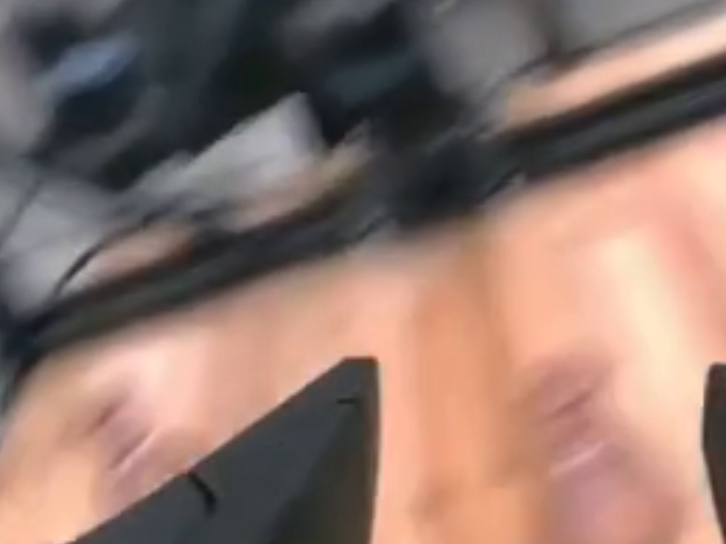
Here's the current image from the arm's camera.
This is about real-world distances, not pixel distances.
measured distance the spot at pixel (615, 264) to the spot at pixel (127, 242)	48.9 centimetres.
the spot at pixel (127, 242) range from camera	88.3 centimetres.
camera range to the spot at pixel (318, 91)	41.7 centimetres.
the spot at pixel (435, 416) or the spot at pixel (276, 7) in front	The spot at pixel (276, 7).
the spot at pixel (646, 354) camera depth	50.2 centimetres.
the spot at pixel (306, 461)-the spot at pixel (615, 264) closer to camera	The spot at pixel (306, 461).
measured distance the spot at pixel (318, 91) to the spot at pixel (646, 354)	23.7 centimetres.
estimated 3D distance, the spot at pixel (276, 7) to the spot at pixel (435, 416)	25.8 centimetres.
